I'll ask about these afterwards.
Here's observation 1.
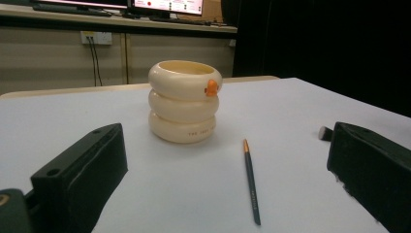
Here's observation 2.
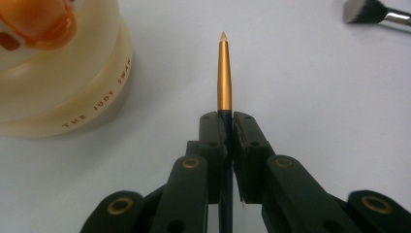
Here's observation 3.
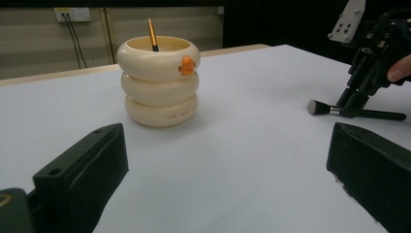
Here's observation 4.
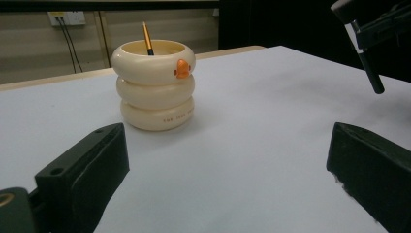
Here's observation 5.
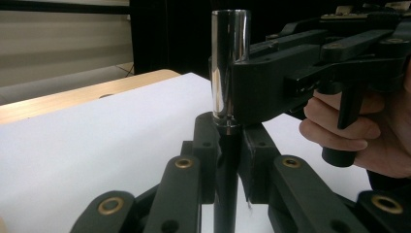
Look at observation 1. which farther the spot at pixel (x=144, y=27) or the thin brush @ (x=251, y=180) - The spot at pixel (x=144, y=27).
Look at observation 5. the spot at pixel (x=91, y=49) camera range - 150 cm.
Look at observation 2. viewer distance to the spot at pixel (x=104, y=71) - 11 cm.
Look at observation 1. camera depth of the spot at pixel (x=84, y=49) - 128 cm.
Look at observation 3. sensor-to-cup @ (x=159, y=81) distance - 24 cm.
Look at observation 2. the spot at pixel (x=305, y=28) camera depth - 18 cm.
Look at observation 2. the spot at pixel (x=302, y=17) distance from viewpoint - 18 cm.
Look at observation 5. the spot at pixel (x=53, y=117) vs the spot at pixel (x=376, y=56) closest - The spot at pixel (x=376, y=56).
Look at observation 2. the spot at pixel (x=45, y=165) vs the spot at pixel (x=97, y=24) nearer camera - The spot at pixel (x=97, y=24).
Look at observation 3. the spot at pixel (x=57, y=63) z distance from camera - 125 cm.
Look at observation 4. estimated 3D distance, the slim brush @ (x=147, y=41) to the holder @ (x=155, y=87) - 8 cm.
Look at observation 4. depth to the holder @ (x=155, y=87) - 24 cm.
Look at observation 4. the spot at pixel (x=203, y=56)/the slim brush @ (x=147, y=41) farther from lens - The spot at pixel (x=203, y=56).
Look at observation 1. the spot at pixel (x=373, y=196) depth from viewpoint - 7 cm.
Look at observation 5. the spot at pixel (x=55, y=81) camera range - 144 cm.
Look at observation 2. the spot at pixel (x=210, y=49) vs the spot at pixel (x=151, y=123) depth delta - 2 cm.
